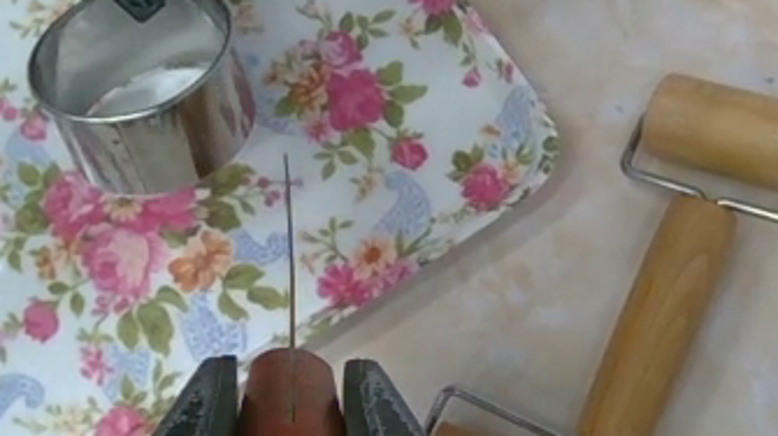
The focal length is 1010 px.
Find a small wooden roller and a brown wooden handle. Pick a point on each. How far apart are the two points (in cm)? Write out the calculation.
Small wooden roller: pixel (732, 133), depth: about 33.0 cm
Brown wooden handle: pixel (663, 314), depth: about 32.6 cm
Difference across the image: about 6.4 cm
Depth difference = 33.0 - 32.6 = 0.4 cm
Total distance = sqrt(difference across the image^2 + depth difference^2) = sqrt(6.4^2 + 0.4^2) = 6.4 cm
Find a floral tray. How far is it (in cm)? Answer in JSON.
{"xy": [1, 307], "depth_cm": 39.0}
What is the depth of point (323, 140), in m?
0.387
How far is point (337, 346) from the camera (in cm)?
36.9
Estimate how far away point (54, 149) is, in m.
0.402
